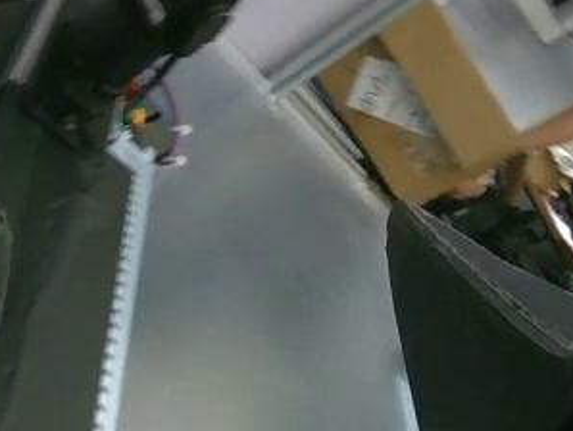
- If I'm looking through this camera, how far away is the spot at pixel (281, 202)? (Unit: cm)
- 75.0 cm.
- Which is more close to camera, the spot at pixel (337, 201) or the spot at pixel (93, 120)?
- The spot at pixel (93, 120).
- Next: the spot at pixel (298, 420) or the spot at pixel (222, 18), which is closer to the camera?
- The spot at pixel (222, 18).
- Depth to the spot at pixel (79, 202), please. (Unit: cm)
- 46.3 cm.
